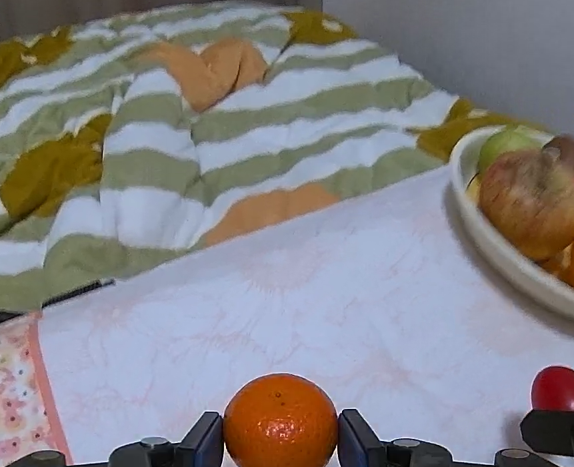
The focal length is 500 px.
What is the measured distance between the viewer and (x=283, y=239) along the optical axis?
12.54 inches

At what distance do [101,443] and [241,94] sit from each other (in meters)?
0.71

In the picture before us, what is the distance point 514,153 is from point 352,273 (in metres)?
0.13

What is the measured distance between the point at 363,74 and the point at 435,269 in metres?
0.67

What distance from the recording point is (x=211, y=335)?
0.25 m

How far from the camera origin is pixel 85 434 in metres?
0.20

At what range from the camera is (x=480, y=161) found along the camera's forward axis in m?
0.35

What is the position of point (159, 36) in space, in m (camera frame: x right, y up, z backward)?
(-0.262, 0.421, -0.971)

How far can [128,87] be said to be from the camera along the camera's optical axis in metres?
0.75

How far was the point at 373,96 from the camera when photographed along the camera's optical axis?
835 mm

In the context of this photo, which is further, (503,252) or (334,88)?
(334,88)

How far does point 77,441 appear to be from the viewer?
7.87 inches

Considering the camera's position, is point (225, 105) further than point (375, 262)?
Yes

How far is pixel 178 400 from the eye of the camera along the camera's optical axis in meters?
0.22

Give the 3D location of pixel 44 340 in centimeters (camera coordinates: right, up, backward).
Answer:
(-12.9, -5.3, -23.8)

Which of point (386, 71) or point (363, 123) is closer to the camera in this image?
point (363, 123)

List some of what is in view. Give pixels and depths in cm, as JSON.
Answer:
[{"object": "red fruit", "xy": [563, 390], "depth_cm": 17.2}, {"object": "small orange mandarin", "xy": [281, 428], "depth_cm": 13.6}, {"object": "pale floral cloth", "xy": [283, 300], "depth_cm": 27.3}]

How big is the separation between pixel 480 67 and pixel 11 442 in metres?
1.05
